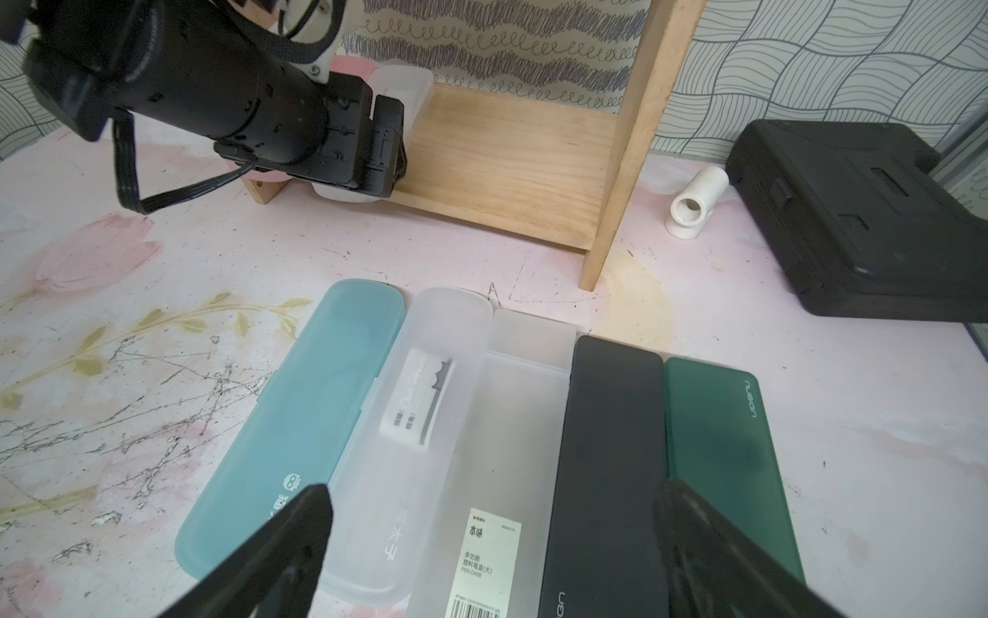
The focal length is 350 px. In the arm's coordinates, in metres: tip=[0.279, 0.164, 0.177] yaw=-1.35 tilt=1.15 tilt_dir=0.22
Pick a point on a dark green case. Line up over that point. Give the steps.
Dark green case: pixel (718, 436)
Spot straight below the gripper: (485, 556)
Error right in the image ≈ 0.163 m
Error up in the image ≈ 0.068 m
Image right, in the arm's axes = (cos(yaw), sin(yaw)) = (cos(-1.35), sin(-1.35)) = (0.219, -0.976)
Image up, in the arm's axes = (-sin(yaw), cos(yaw)) = (0.976, 0.219)
Move = error right · image right + error up · image up = 0.163 · (0.219, -0.976) + 0.068 · (0.976, 0.219) = (0.102, -0.144) m
Target = tip + move = (0.279, 0.164) + (0.102, -0.144) = (0.381, 0.020) m
Distance to move = √(0.102² + (-0.144)²) = 0.176 m
Lined up to begin with (within 0.02 m)? 0.176 ≥ 0.02, so no
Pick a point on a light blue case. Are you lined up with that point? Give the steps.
Light blue case: pixel (283, 456)
Spot straight below the gripper: (485, 556)
Error right in the image ≈ -0.143 m
Error up in the image ≈ 0.054 m
Image right, in the arm's axes = (cos(yaw), sin(yaw)) = (cos(-1.35), sin(-1.35)) = (0.219, -0.976)
Image up, in the arm's axes = (-sin(yaw), cos(yaw)) = (0.976, 0.219)
Move = error right · image right + error up · image up = -0.143 · (0.219, -0.976) + 0.054 · (0.976, 0.219) = (0.021, 0.151) m
Target = tip + move = (0.279, 0.164) + (0.021, 0.151) = (0.300, 0.315) m
Distance to move = √(0.021² + 0.151²) = 0.152 m
Lined up (within 0.02 m)? 0.152 ≥ 0.02, so no
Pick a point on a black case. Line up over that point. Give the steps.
Black case: pixel (880, 247)
Spot straight below the gripper: (485, 556)
Error right in the image ≈ 0.332 m
Error up in the image ≈ 0.203 m
Image right, in the arm's axes = (cos(yaw), sin(yaw)) = (cos(-1.35), sin(-1.35)) = (0.219, -0.976)
Image up, in the arm's axes = (-sin(yaw), cos(yaw)) = (0.976, 0.219)
Move = error right · image right + error up · image up = 0.332 · (0.219, -0.976) + 0.203 · (0.976, 0.219) = (0.271, -0.280) m
Target = tip + move = (0.279, 0.164) + (0.271, -0.280) = (0.550, -0.116) m
Distance to move = √(0.271² + (-0.280)²) = 0.390 m
Lined up to begin with (within 0.02 m)? 0.390 ≥ 0.02, so no
